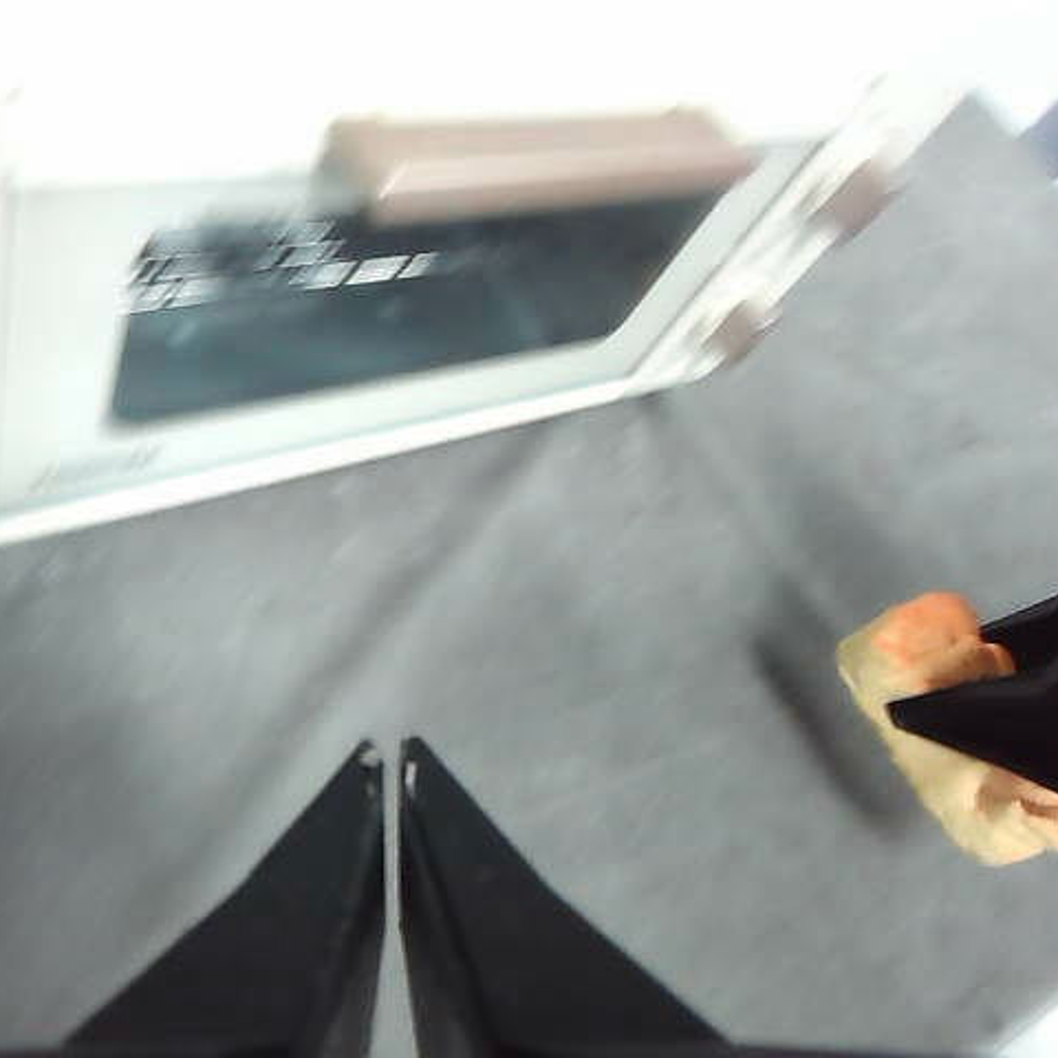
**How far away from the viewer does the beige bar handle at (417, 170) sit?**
23.9 cm

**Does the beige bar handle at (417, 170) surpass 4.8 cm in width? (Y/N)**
N

